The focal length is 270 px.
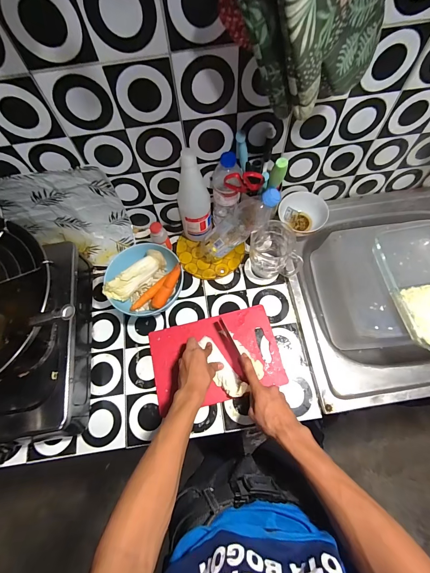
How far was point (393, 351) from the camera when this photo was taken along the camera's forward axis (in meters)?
0.686

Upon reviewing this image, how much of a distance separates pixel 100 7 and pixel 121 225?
0.415 meters

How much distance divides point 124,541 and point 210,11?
0.628m

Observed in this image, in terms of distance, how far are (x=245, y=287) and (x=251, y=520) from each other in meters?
0.428

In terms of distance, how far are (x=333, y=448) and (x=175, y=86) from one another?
132.1 centimetres

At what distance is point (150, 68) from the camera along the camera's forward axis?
0.397m

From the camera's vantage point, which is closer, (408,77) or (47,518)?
(408,77)

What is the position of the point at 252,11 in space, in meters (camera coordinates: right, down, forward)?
(0.036, -0.262, 0.260)

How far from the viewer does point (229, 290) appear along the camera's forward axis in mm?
659

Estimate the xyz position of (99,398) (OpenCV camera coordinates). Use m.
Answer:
(-0.244, 0.237, 0.579)

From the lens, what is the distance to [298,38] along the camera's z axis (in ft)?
0.867

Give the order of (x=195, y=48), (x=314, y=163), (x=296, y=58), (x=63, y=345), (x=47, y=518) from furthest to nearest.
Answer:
(x=47, y=518)
(x=314, y=163)
(x=63, y=345)
(x=195, y=48)
(x=296, y=58)

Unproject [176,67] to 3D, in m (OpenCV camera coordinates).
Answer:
(-0.056, -0.322, 0.401)

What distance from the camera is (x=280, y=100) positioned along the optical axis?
1.085ft

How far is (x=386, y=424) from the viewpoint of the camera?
1156 mm

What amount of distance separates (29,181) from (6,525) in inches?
50.70

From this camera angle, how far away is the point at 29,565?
3.372 feet

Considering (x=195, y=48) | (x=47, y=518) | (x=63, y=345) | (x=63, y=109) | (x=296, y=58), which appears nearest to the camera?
(x=296, y=58)

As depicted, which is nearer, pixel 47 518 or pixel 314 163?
pixel 314 163

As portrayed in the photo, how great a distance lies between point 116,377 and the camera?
0.596 metres

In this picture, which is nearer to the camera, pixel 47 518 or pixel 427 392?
pixel 427 392

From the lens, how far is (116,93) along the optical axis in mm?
421

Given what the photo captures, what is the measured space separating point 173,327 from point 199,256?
0.188 meters
